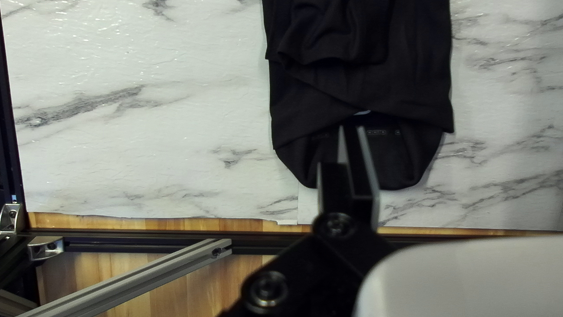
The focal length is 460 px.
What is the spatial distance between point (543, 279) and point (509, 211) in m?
0.507

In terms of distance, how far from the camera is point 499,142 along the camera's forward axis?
0.499 metres

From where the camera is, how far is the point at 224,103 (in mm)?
488

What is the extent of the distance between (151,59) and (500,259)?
44.9cm

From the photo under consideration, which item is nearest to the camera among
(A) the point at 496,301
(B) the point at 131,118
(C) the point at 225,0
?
(A) the point at 496,301

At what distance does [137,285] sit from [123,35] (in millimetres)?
249

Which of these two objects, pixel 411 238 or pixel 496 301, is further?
pixel 411 238

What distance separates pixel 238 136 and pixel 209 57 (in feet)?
0.296

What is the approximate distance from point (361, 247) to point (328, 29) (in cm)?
35.0

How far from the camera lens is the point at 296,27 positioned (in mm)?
426

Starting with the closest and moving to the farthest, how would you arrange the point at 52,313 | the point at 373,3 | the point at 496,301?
the point at 496,301, the point at 52,313, the point at 373,3

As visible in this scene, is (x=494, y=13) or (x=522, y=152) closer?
(x=494, y=13)

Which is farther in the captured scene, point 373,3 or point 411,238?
point 411,238

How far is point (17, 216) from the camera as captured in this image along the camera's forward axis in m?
0.525

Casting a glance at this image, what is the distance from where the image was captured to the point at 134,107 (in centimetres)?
49.0

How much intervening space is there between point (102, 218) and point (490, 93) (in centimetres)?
45.2

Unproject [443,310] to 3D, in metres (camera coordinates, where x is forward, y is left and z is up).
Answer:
(0.069, -0.025, -0.023)

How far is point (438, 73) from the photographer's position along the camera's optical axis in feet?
1.501

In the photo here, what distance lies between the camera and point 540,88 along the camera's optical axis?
0.480 metres

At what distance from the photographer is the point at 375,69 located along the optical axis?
443 mm

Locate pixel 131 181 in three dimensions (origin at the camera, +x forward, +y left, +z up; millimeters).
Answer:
(516, 166, -26)

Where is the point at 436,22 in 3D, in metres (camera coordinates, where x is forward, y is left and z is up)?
(0.448, -0.156, 0.137)

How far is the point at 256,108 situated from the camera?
48.9cm
